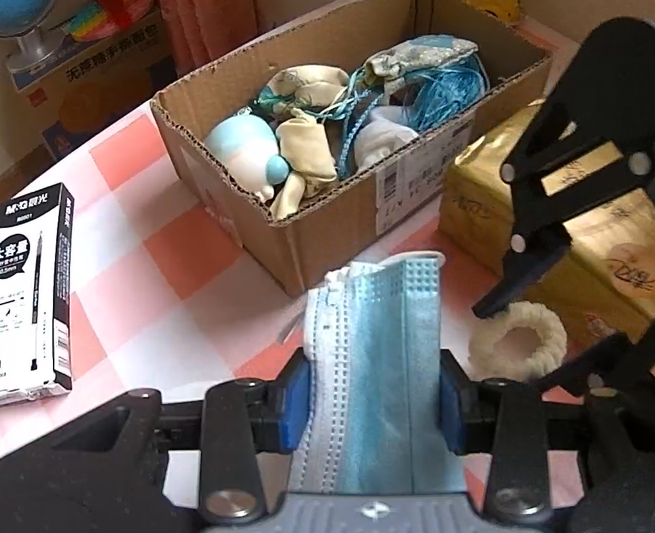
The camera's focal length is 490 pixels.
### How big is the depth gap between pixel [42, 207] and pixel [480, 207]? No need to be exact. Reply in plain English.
About 7 cm further away.

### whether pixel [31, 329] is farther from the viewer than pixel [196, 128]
no

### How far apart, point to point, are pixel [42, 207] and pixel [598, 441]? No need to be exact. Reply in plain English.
My estimate is 35 cm.

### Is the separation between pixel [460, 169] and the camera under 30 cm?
yes

